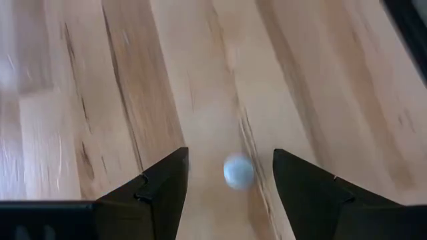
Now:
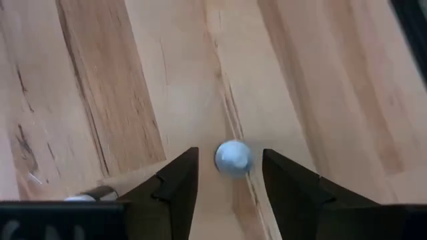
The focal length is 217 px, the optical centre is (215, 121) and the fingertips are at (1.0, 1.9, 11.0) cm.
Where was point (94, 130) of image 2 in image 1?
[135, 146]
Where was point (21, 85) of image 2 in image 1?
[84, 114]
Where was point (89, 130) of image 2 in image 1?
[132, 146]
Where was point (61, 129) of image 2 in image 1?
[111, 146]
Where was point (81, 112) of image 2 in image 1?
[126, 132]
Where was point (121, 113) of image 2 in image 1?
[156, 133]
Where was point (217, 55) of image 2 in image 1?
[235, 85]
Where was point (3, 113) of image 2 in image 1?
[71, 135]
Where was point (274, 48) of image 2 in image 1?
[285, 74]
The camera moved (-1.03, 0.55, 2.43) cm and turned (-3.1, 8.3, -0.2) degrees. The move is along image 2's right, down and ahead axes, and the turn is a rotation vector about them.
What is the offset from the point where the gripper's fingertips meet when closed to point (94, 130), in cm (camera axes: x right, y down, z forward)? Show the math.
In image 1: (135, 146)
Lens distortion: small
Corrected for the turn = (135, 146) rotated by (3.1, -8.3, 0.2) degrees = (97, 135)
Disparity in y = 135 - 130 = 5 px, too small to triangulate
Depth ≈ 13.3 cm
Right of the camera = (x - centre x) × depth / focal length = (94 - 215) × 13.3 / 217 = -7.4 cm
Down from the camera = (y - centre y) × depth / focal length = (130 - 121) × 13.3 / 217 = 0.6 cm
From the fingertips = (right, down, depth) - fingertips = (-7.4, 0.6, 13.3) - (1.0, 1.9, 11.0) = (-8.4, -1.3, 2.3) cm
Is that point where the fingertips would close? no
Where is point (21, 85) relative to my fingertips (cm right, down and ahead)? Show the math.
In image 1: (84, 114)
Lens distortion: small
Corrected for the turn = (84, 114) rotated by (3.1, -8.3, 0.2) degrees = (36, 100)
Disparity in x = 36 - 21 = 15 px
Pixels from centre = 36 - 215 = -179 px
Depth = (focal length × move right - pixels from centre × move ahead) / disparity = (217 × (-1.03) - (-179) × 2.43) / 15 = (-223.51 - (-434.97)) / 15 = 211.46 / 15 = 14.1 cm
Right of the camera ≈ -12.8 cm
Down from the camera ≈ -2.4 cm
From the fingertips = (right, down, depth) - fingertips = (-12.8, -2.4, 14.1) - (1.0, 1.9, 11.0) = (-13.8, -4.3, 3.1) cm
Is that point where the fingertips would close? no
